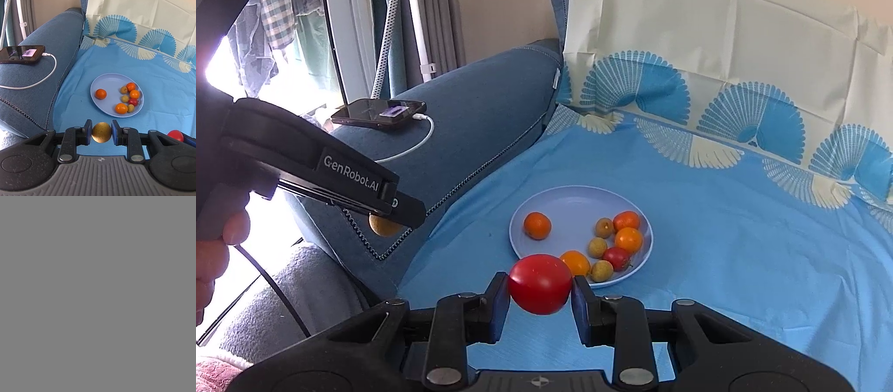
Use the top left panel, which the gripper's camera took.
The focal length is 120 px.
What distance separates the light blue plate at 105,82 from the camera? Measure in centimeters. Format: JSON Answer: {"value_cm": 45.8}
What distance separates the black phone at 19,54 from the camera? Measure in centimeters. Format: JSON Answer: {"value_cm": 25.7}
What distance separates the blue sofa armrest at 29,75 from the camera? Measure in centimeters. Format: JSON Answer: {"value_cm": 24.9}
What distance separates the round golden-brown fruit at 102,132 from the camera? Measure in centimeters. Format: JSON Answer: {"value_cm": 12.0}
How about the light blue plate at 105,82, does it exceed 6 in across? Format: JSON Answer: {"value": true}
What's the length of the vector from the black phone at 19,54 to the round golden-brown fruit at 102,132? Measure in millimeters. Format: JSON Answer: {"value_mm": 296}
